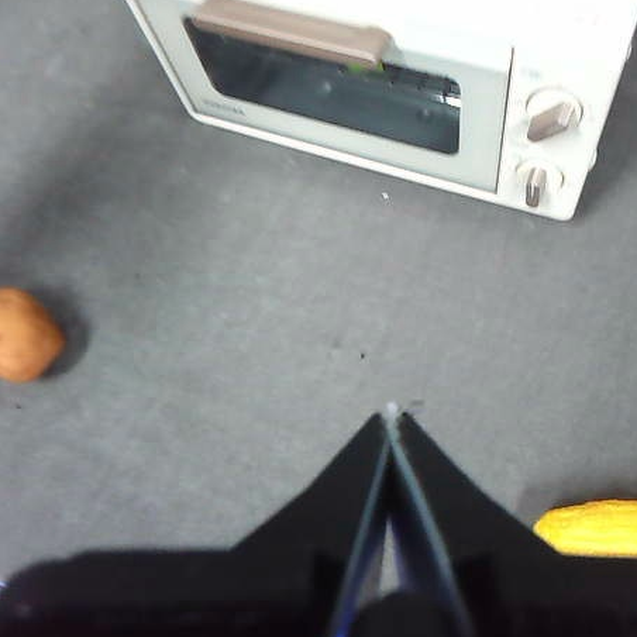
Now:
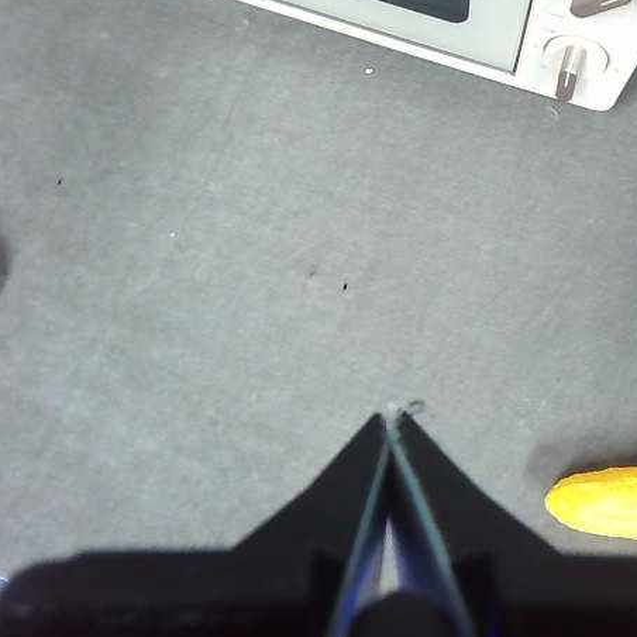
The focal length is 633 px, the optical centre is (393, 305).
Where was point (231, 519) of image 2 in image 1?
hidden
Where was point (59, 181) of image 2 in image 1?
[137, 275]
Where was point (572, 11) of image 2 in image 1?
[529, 138]
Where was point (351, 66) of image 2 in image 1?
[372, 193]
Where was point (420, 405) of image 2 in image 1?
hidden
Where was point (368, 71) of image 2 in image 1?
[385, 195]
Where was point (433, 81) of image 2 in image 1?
[434, 202]
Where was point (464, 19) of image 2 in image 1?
[456, 151]
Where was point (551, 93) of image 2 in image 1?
[524, 205]
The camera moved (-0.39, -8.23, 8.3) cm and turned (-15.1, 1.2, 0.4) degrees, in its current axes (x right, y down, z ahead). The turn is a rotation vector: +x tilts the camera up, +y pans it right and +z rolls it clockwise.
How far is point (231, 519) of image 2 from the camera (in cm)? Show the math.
In image 1: hidden, so can't triangulate
Depth ≈ 40.9 cm
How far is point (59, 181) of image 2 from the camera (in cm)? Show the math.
In image 1: (137, 275)
Lens distortion: small
Without the rotation = (137, 275) rotated by (15.1, -1.2, -0.4) degrees = (108, 103)
Shift in y = 103 − 181 = -78 px
Pixels from centre = 103 − 305 = -202 px
Depth = (focal length × move down − pixels from centre × move ahead) / shift = (633 × (-8.23) − (-202) × 8.3) / (-78) = (-5209.59 − (-1676.6)) / (-78) = -3532.99 / (-78) = 45.3 cm
